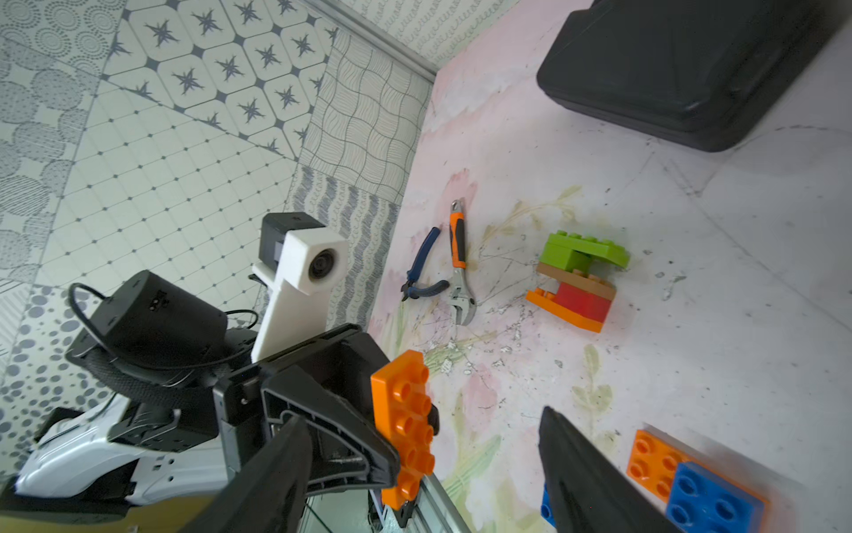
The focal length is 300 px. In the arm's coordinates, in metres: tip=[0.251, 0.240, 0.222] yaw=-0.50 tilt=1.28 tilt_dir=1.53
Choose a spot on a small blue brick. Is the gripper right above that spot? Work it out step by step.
Small blue brick: pixel (708, 506)
Going straight down, the gripper lands at: (694, 452)
Error right in the picture ≈ 0.005 m
Error up in the picture ≈ -0.024 m
Picture right, in the arm's axes = (cos(yaw), sin(yaw)) = (cos(-0.50), sin(-0.50)) = (0.878, -0.479)
Picture up, in the arm's axes = (-sin(yaw), cos(yaw)) = (0.479, 0.878)
Move = error right * picture right + error up * picture up = 0.005 * (0.878, -0.479) + (-0.024) * (0.479, 0.878) = (-0.007, -0.023) m
New position = tip + move = (0.251, 0.240) + (-0.007, -0.023) = (0.244, 0.217) m
Length of the move = sqrt((-0.007)^2 + (-0.023)^2) = 0.024 m
Lined up (within 0.02 m)? 0.024 >= 0.02, so no
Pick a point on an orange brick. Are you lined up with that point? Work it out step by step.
Orange brick: pixel (397, 383)
Going straight down, the gripper lands at: (694, 452)
Error right in the picture ≈ -0.040 m
Error up in the picture ≈ 0.021 m
Picture right, in the arm's axes = (cos(yaw), sin(yaw)) = (cos(-0.50), sin(-0.50)) = (0.878, -0.479)
Picture up, in the arm's axes = (-sin(yaw), cos(yaw)) = (0.479, 0.878)
Move = error right * picture right + error up * picture up = -0.040 * (0.878, -0.479) + 0.021 * (0.479, 0.878) = (-0.025, 0.038) m
New position = tip + move = (0.251, 0.240) + (-0.025, 0.038) = (0.226, 0.278) m
Length of the move = sqrt((-0.025)^2 + 0.038^2) = 0.045 m
Lined up (within 0.02 m)? 0.045 >= 0.02, so no
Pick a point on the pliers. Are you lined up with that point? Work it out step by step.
Pliers: pixel (412, 293)
Going straight down, the gripper lands at: (694, 452)
Error right in the picture ≈ -0.324 m
Error up in the picture ≈ 0.238 m
Picture right, in the arm's axes = (cos(yaw), sin(yaw)) = (cos(-0.50), sin(-0.50)) = (0.878, -0.479)
Picture up, in the arm's axes = (-sin(yaw), cos(yaw)) = (0.479, 0.878)
Move = error right * picture right + error up * picture up = -0.324 * (0.878, -0.479) + 0.238 * (0.479, 0.878) = (-0.170, 0.364) m
New position = tip + move = (0.251, 0.240) + (-0.170, 0.364) = (0.081, 0.604) m
Length of the move = sqrt((-0.170)^2 + 0.364^2) = 0.402 m
Lined up (within 0.02 m)? 0.402 >= 0.02, so no
